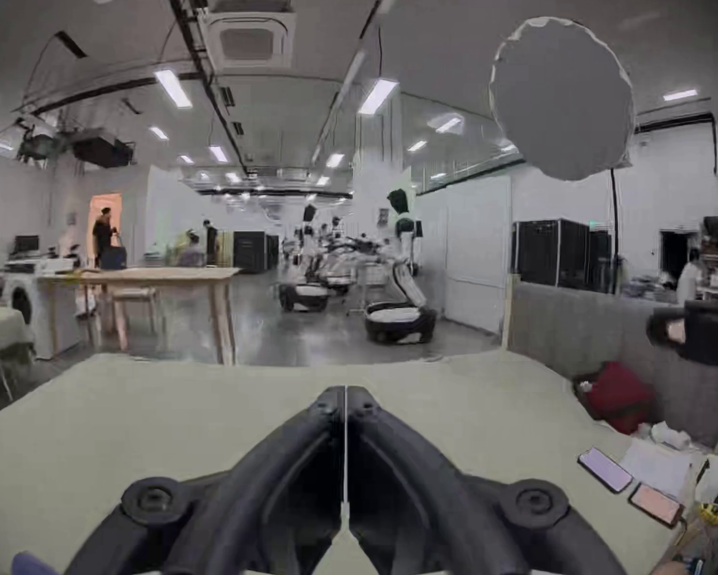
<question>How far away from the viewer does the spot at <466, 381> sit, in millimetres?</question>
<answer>938 mm</answer>
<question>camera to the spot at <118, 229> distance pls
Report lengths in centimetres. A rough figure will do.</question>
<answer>487 cm</answer>
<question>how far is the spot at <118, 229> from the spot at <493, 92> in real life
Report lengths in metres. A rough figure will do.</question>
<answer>7.66 m</answer>
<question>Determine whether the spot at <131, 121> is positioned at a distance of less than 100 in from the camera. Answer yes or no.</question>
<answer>No</answer>
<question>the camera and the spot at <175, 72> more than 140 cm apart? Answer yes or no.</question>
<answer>Yes</answer>
